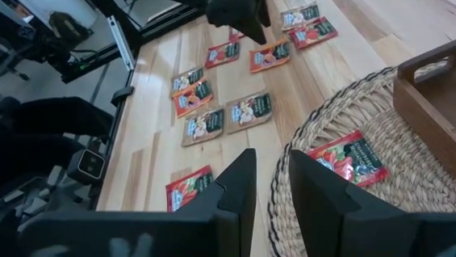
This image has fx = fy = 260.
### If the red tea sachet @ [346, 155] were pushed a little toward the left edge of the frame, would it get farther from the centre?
no

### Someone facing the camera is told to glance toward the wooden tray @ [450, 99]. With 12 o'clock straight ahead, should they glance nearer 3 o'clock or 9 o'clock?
9 o'clock

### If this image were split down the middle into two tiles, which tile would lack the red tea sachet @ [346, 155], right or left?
left

